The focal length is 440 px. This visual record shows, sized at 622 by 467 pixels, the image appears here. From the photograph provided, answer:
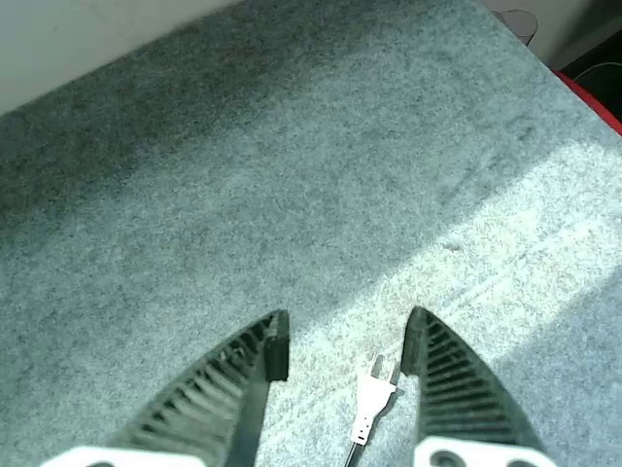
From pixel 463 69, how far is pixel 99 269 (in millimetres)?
308

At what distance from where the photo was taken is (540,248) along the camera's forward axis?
30.5 cm

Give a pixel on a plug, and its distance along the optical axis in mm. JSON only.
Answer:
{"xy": [372, 395], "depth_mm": 263}

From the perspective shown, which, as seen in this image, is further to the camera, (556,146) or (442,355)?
(556,146)

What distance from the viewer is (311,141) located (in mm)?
326

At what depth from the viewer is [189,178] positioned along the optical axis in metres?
0.32

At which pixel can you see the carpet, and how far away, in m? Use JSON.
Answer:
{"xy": [292, 146], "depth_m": 0.325}

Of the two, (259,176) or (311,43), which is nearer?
(259,176)

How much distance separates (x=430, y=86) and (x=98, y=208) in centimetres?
26.2

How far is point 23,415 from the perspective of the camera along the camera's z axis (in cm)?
26.5

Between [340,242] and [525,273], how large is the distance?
0.13m

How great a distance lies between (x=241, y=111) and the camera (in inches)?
13.11

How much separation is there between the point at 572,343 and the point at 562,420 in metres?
0.05

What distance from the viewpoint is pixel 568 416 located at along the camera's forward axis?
0.889 feet

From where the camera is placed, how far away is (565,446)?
266mm

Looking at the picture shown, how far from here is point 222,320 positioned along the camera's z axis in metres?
0.28

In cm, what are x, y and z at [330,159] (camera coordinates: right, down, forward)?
(0.7, -5.6, 32.2)

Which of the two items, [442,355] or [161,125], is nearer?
[442,355]

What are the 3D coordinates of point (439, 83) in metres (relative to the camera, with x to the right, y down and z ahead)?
(0.092, -0.119, 0.344)
